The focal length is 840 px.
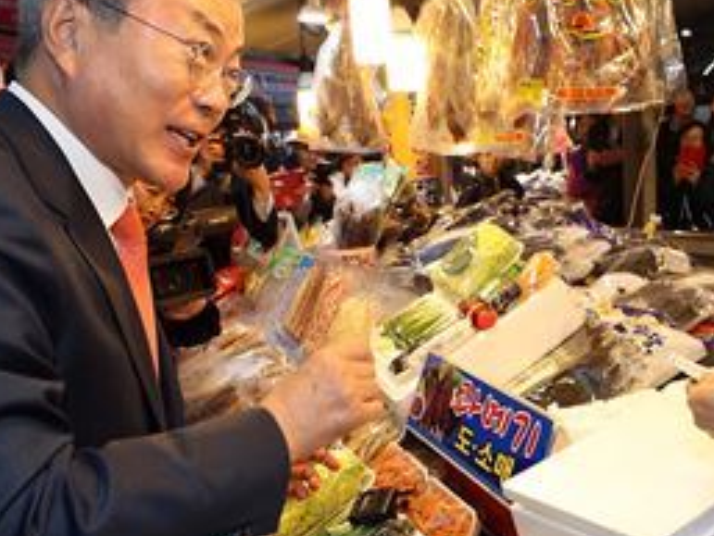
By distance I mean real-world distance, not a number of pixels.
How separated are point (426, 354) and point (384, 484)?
38cm

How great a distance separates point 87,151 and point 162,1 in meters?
0.26

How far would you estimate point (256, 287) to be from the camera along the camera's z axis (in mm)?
3884

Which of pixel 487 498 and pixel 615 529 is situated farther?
pixel 487 498

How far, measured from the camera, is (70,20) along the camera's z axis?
141cm

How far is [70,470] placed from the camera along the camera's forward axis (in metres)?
1.08

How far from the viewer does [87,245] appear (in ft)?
4.34

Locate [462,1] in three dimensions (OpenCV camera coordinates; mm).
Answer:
(439, -1063, 3418)

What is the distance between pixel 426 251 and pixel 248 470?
2.17m

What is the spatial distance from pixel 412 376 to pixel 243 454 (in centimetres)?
122

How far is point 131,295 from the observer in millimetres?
1392

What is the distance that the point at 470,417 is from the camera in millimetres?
1945

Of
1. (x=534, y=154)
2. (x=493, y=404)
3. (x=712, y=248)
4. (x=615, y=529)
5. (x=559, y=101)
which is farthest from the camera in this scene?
(x=712, y=248)

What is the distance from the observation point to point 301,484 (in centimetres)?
232

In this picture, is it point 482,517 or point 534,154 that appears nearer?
point 482,517

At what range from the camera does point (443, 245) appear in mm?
3211

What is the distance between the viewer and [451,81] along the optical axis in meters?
3.40

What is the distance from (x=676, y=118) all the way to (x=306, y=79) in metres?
3.63

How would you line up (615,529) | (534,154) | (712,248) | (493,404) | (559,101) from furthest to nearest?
(712,248)
(534,154)
(559,101)
(493,404)
(615,529)

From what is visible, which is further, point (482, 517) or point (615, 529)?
point (482, 517)

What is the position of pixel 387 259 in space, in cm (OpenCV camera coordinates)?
(14, -3, 354)

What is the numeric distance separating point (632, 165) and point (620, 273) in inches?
236

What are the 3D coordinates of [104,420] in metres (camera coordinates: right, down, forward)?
(-0.35, 0.22, 1.29)
